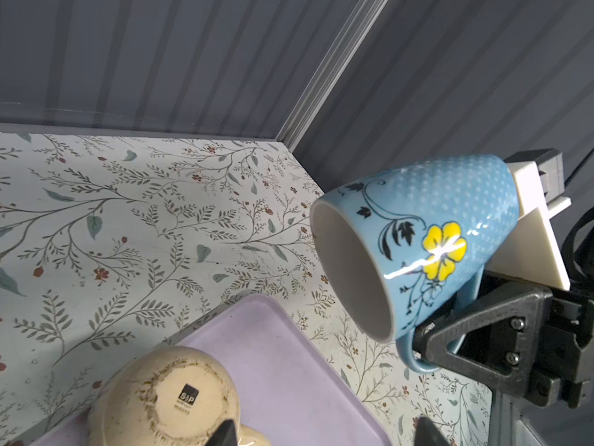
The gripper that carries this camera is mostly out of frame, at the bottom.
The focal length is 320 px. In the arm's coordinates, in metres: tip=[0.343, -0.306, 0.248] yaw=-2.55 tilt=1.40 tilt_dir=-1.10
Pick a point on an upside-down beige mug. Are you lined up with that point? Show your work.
Upside-down beige mug: pixel (161, 422)
Spot straight below the gripper: below the image
Gap right in the image ≈ -0.028 m
Gap up in the image ≈ 0.051 m
Image right, in the arm's axes = (cos(yaw), sin(yaw)) = (cos(-2.55), sin(-2.55)) = (-0.830, -0.558)
Image up, in the arm's axes = (-sin(yaw), cos(yaw)) = (0.558, -0.830)
Move = gap right · image right + gap up · image up = -0.028 · (-0.830, -0.558) + 0.051 · (0.558, -0.830) = (0.052, -0.027) m
New position = tip + move = (0.343, -0.306) + (0.052, -0.027) = (0.395, -0.333) m
Length of the move = √(0.052² + (-0.027)²) = 0.059 m
Lined up (within 0.02 m)? 0.059 ≥ 0.02, so no
